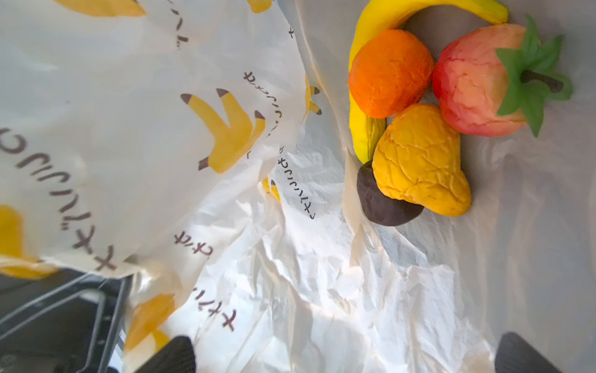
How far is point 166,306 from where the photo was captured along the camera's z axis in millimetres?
167

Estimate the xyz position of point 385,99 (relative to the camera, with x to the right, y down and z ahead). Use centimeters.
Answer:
(6.3, -5.8, 21.1)

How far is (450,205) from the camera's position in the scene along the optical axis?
212 millimetres

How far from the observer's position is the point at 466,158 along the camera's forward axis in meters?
0.21

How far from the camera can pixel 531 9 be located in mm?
143

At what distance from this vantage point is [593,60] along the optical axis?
12.7cm

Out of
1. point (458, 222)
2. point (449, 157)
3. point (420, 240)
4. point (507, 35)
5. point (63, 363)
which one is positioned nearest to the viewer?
point (507, 35)

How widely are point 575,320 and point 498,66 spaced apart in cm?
17.2

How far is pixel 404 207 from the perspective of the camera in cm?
25.0

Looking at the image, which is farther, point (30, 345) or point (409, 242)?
point (409, 242)

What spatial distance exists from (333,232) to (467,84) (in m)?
0.24

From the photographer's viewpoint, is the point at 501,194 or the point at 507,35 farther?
the point at 501,194

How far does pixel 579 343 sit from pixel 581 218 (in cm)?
9.2

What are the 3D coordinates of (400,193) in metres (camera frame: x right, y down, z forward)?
(0.073, 0.004, 0.211)

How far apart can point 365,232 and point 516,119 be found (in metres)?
0.21

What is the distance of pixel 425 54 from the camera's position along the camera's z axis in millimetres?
195

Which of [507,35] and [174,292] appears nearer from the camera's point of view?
[507,35]

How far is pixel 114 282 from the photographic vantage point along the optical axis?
15.5cm

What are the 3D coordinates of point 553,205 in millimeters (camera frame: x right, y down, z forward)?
(157, 11, 171)

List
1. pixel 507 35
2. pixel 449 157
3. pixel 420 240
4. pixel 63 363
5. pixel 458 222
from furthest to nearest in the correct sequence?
pixel 420 240, pixel 458 222, pixel 449 157, pixel 63 363, pixel 507 35

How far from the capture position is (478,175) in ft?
0.69

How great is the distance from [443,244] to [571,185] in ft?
0.43

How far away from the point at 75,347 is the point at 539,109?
24.7 centimetres
